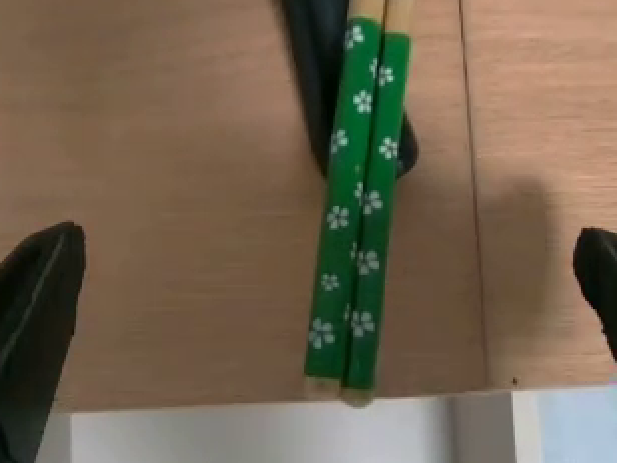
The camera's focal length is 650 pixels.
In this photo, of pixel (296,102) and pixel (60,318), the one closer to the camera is pixel (60,318).
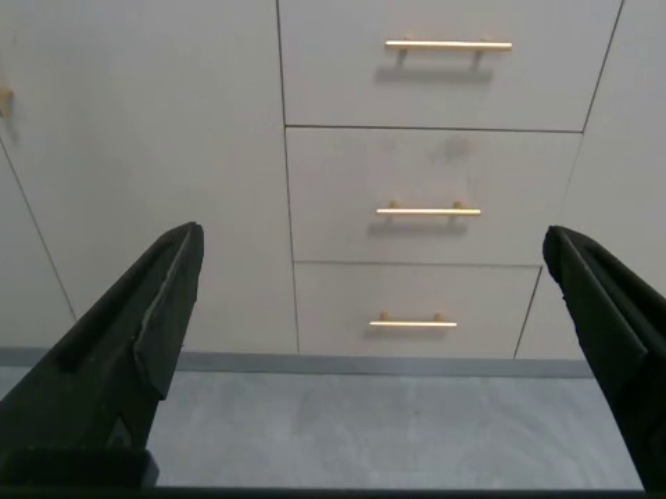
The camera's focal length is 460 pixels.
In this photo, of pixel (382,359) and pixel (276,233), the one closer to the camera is pixel (276,233).
